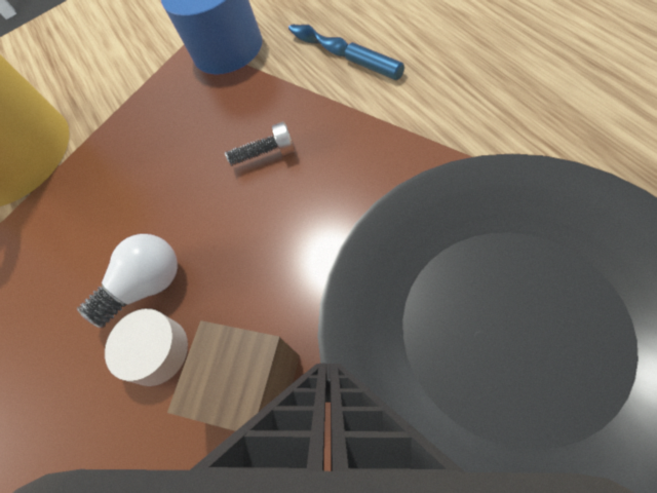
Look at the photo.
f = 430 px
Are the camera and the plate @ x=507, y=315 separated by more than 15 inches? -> No.
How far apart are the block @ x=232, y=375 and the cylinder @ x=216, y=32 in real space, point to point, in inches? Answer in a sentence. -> Between the block @ x=232, y=375 and the cylinder @ x=216, y=32, the distance is 9 inches.
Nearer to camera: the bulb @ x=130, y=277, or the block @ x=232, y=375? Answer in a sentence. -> Weighing the bulb @ x=130, y=277 against the block @ x=232, y=375 for camera distance, the nearer is the block.
